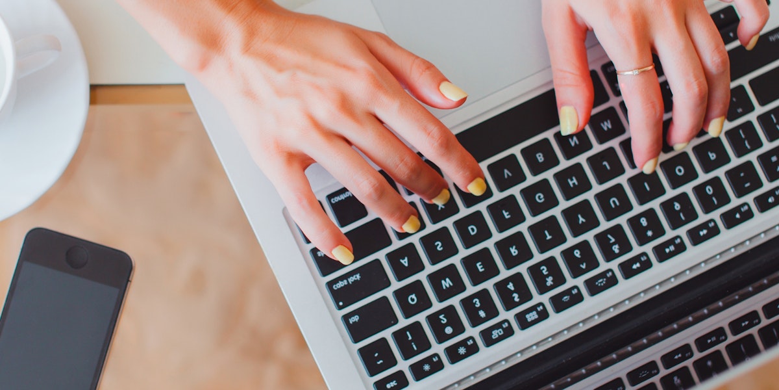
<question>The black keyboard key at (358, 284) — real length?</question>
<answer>About 0.030 m</answer>
